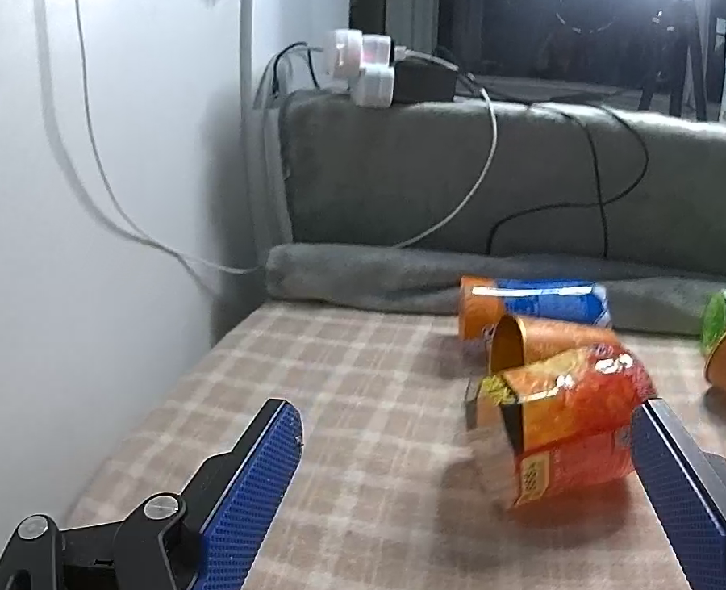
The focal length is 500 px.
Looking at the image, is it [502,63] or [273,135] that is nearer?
[273,135]

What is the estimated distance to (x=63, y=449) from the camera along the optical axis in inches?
12.93

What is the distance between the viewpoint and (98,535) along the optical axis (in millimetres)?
76

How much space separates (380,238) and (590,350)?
30.7cm

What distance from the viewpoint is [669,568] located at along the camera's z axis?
20.2 centimetres

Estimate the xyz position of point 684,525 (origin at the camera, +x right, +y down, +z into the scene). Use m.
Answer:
(0.057, 0.044, 0.071)

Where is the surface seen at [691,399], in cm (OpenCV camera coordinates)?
(25.9, 8.8, 33.0)

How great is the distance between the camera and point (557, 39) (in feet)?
3.501

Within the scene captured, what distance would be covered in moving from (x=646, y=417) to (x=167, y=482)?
0.975 feet

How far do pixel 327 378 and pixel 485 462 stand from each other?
16.0 centimetres

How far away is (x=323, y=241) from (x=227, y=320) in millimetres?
146

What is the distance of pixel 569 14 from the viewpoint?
1.025 m

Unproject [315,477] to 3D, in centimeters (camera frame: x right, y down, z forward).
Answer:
(-3.3, 11.5, 30.2)

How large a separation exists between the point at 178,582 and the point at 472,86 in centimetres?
49.3

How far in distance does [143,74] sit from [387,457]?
36.5 cm

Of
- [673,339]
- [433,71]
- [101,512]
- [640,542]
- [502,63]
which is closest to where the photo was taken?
[640,542]

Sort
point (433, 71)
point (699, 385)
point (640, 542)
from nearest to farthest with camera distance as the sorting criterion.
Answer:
point (640, 542)
point (699, 385)
point (433, 71)

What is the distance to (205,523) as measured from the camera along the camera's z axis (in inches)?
3.07

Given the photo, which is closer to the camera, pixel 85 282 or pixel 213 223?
pixel 85 282

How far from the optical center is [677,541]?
73 mm

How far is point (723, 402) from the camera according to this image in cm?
31.7

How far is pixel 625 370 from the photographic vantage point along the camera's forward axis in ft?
0.805

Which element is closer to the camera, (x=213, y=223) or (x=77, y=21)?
(x=77, y=21)
